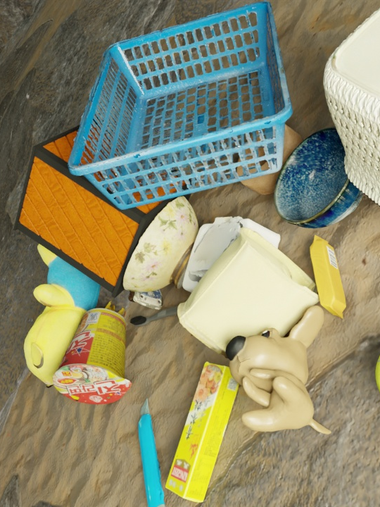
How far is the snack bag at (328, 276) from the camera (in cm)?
67.5
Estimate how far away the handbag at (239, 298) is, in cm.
69.2
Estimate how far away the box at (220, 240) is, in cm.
78.1
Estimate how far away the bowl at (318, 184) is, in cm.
70.0
